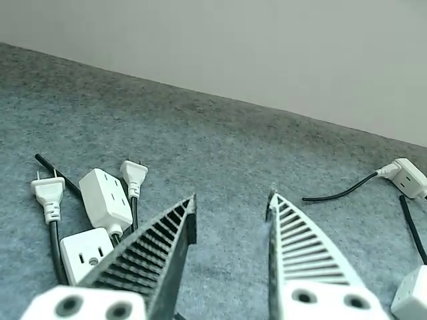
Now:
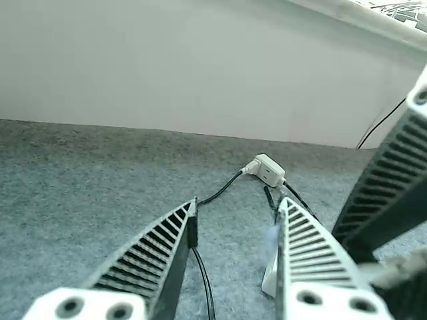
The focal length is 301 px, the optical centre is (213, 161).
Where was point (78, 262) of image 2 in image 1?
[210, 227]
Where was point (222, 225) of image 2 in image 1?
[349, 227]
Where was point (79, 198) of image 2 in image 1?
[212, 166]
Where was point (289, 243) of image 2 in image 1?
on the gripper
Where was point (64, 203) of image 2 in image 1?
[199, 168]
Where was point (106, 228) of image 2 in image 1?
[235, 201]
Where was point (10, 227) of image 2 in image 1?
[157, 181]
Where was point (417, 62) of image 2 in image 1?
out of view
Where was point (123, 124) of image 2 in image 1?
[254, 100]
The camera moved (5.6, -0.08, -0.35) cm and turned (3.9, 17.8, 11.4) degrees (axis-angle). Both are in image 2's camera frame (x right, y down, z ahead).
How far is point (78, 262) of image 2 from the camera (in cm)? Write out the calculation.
In image 1: (210, 227)
Lens distortion: small
Without the rotation = (210, 227) rotated by (-3.9, -17.8, -11.4) degrees = (129, 261)
Shift in x = 129 − 78 = 51 px
Pixels from centre = 129 − 213 = -84 px
Depth = (focal length × move right − pixels from centre × move ahead) / shift = (301 × 5.6 − (-84) × (-0.35)) / 51 = (1685.6 − 29.4) / 51 = 1656.2 / 51 = 32.5 cm
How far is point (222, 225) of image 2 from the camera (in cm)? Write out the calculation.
In image 1: (349, 227)
Lens distortion: small
Without the rotation = (349, 227) rotated by (-3.9, -17.8, -11.4) degrees = (260, 225)
Shift in x = 260 − 222 = 38 px
Pixels from centre = 260 − 213 = 47 px
Depth = (focal length × move right − pixels from centre × move ahead) / shift = (301 × 5.6 − 47 × (-0.35)) / 38 = (1685.6 − (-16.45)) / 38 = 1702.05 / 38 = 44.8 cm
